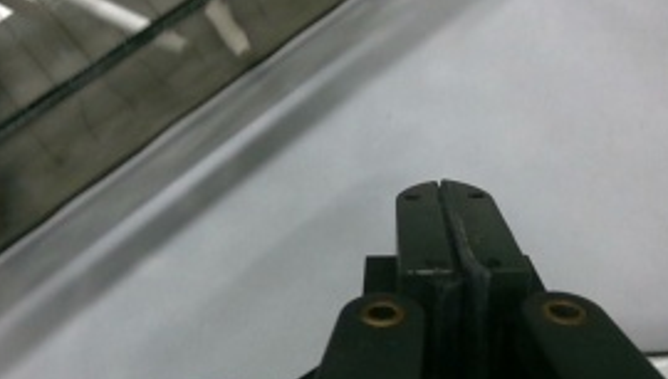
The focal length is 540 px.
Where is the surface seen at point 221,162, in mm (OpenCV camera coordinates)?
(-26, -6, 132)

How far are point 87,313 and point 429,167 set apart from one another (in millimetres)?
82

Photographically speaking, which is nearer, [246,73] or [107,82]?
[107,82]

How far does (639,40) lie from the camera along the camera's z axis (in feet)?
0.438

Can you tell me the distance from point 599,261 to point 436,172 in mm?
42

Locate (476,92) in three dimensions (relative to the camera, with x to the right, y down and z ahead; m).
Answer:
(0.036, -0.024, 0.132)

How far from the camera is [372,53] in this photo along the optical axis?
13.9 centimetres

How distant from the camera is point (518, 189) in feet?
0.401

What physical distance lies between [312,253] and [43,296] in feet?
0.193

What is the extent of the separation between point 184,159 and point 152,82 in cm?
2.1

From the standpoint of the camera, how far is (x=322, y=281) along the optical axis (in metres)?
0.119

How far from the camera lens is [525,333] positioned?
0.205 ft

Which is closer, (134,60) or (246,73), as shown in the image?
(134,60)

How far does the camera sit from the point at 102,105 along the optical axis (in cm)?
11.4

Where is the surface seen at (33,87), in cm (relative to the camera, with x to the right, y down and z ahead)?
(-7.3, -2.5, 14.0)

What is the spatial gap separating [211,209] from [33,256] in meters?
0.040

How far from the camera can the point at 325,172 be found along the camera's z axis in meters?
0.128

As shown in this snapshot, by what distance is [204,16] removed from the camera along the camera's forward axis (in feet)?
0.372

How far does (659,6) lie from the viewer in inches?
5.38

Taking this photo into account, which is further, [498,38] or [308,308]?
[498,38]

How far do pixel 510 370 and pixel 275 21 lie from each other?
0.095m
